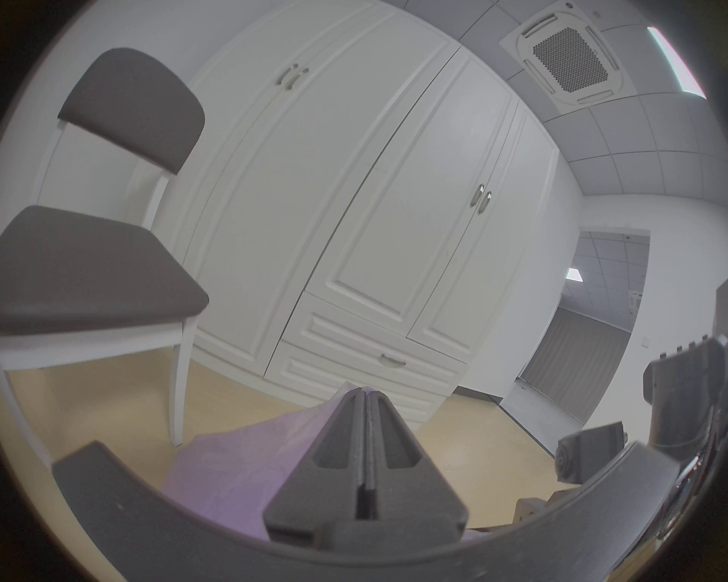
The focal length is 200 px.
Input: Could you check which is nearer to the camera, the point at [213, 218] or the point at [402, 352]? Reply in plain English.
Output: The point at [213, 218] is closer.
Input: Quick sanity check: the point at [513, 305] more than 1000 mm out from the camera?
Output: yes
Input: Of the point at [519, 294] and the point at [389, 315], which sits deeper in the scene? Reply in plain English.
Output: the point at [519, 294]
Input: What's the depth to the point at [328, 391]? Reply in plain English.
Output: Close to 695 mm.
Input: Estimate the distance between the camera and the point at [443, 407]. Reply in plain English.
Output: The camera is 1274 mm from the point at [443, 407].
Input: Based on this photo, what's the distance between the point at [328, 391] and the point at [402, 352]? Reply in plain English.
Output: Around 319 mm.
Input: Judging from the image, how far is the point at [513, 305] from the point at [519, 294]? Reply in plain English.
Output: Approximately 116 mm.
Input: Measure the point at [443, 407] to the point at [389, 315], straight line. Reply in plain English.
Output: Just about 1107 mm.
